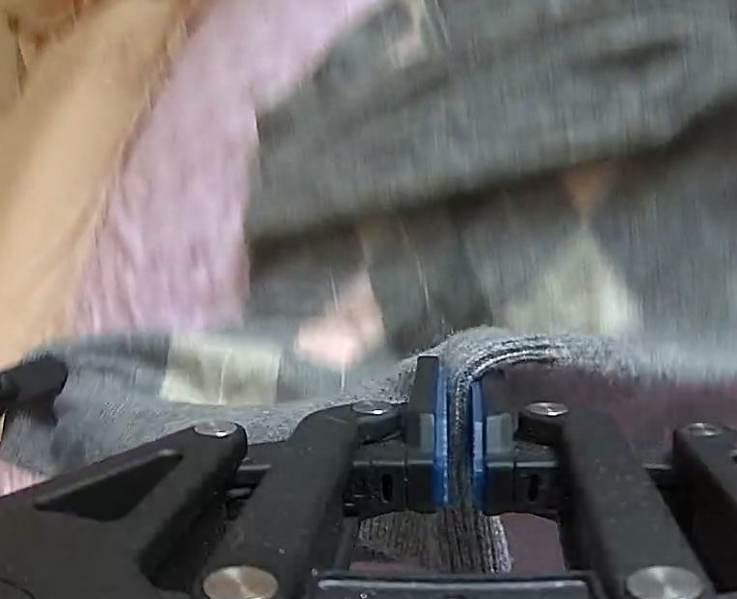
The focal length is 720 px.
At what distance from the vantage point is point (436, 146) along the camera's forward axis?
419 mm

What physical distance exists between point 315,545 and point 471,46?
414 millimetres

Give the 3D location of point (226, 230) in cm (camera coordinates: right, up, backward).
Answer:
(-11.7, 5.5, -58.5)

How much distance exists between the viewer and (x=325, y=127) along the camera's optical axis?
0.52 meters

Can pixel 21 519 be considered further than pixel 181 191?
No

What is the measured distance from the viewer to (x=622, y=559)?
2.43 inches

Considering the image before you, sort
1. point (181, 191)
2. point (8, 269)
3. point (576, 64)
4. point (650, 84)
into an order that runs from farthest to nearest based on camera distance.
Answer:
point (8, 269)
point (181, 191)
point (576, 64)
point (650, 84)

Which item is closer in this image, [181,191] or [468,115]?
[468,115]

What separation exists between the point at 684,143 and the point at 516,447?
242mm

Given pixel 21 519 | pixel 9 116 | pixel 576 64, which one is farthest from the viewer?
pixel 9 116

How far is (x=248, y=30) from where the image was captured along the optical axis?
75.0 centimetres

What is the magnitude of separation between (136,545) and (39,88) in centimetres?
111.2

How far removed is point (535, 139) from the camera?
36.1 cm

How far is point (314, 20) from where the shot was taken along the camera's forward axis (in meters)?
0.64

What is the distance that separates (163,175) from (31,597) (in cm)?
73.0

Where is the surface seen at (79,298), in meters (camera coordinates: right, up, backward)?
(-0.339, -0.005, -0.796)

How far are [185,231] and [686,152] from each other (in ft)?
1.55

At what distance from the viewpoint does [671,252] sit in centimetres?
28.1

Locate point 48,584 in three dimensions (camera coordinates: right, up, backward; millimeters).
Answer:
(-31, -27, -60)

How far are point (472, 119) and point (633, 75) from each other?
0.10m

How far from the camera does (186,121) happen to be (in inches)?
29.98

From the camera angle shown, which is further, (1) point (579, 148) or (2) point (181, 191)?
(2) point (181, 191)

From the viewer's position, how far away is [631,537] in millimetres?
65
